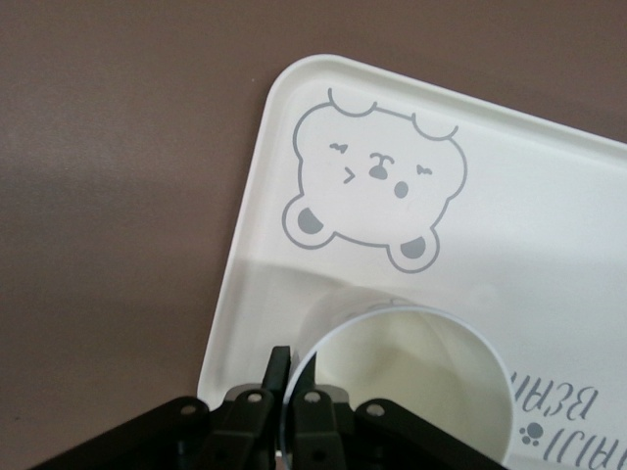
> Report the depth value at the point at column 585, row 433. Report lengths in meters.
0.24
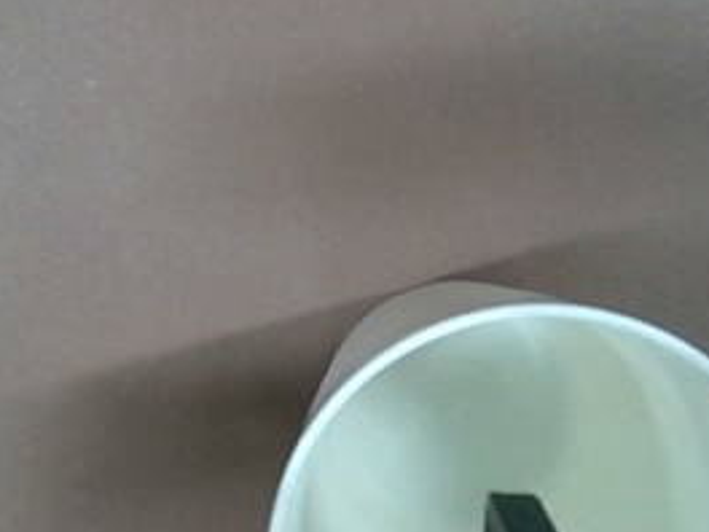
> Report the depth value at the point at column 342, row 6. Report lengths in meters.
0.22
